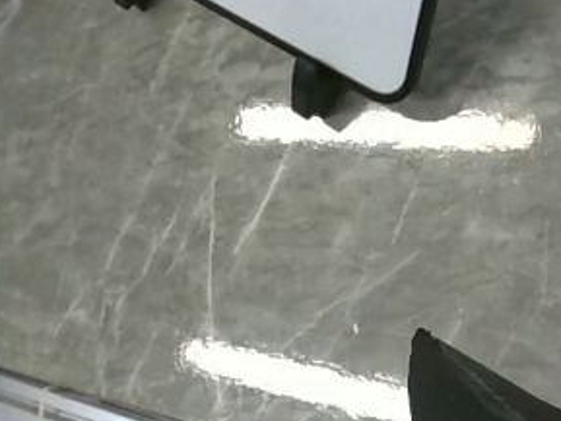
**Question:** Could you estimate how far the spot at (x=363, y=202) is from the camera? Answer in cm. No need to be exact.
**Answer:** About 40 centimeters

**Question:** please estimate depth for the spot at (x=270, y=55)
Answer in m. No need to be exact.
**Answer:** About 0.43 meters

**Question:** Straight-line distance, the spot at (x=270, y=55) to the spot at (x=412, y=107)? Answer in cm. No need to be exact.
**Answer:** About 9 centimeters

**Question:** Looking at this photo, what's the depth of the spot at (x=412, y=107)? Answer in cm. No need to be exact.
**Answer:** About 39 centimeters

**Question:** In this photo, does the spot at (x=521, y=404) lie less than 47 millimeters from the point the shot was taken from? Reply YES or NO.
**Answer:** NO

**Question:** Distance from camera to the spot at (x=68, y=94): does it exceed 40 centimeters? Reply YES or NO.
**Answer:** YES

